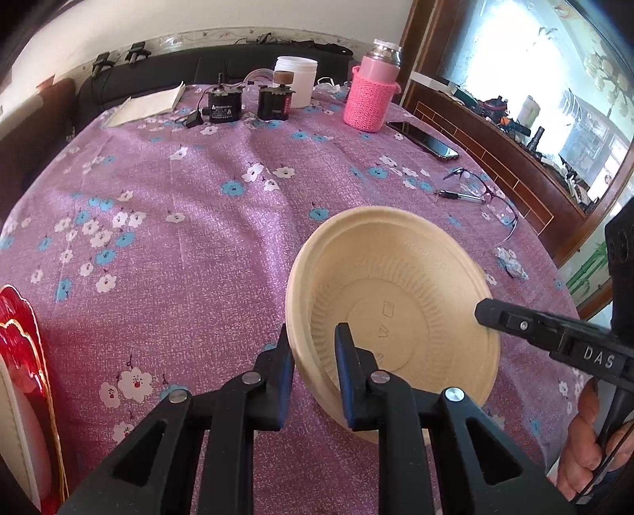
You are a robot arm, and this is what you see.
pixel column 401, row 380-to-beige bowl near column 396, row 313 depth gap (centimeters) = 9
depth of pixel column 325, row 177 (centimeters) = 27
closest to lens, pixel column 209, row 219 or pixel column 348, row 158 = pixel column 209, row 219
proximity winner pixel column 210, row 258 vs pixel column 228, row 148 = pixel column 210, row 258
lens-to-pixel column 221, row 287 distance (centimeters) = 16
